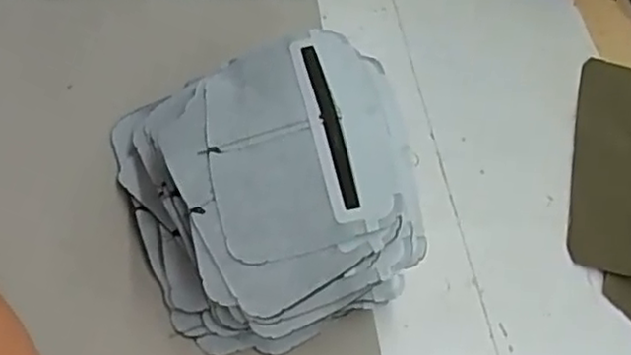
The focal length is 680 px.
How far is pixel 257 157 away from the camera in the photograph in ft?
1.666

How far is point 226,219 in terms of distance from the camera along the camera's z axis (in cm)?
50.2

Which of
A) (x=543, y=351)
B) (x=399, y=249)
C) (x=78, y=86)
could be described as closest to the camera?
(x=399, y=249)

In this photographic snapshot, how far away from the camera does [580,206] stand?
60.5 cm

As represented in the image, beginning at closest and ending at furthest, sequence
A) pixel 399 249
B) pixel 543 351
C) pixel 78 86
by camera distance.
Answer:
pixel 399 249, pixel 543 351, pixel 78 86

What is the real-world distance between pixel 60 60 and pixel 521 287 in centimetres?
47.3

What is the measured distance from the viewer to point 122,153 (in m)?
0.599

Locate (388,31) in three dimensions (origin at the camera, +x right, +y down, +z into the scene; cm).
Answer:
(8.0, -16.1, 73.9)

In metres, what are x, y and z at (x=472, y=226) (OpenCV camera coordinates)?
(0.137, 0.041, 0.605)

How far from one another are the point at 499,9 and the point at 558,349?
0.395m

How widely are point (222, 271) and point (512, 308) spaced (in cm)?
23.6

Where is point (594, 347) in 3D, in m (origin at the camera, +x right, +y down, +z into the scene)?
(0.215, 0.129, 0.546)

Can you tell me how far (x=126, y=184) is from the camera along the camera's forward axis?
576 mm

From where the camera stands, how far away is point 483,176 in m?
0.628

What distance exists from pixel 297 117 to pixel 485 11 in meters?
0.377

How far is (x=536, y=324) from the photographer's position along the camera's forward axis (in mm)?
556

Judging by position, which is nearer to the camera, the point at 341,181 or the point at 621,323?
the point at 341,181

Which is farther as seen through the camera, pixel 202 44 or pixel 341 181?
pixel 202 44

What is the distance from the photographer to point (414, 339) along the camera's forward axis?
544 millimetres

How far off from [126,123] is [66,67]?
10.3cm

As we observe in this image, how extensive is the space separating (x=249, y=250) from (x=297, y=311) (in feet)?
0.177

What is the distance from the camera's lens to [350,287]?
1.578 feet

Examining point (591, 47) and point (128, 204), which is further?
point (591, 47)
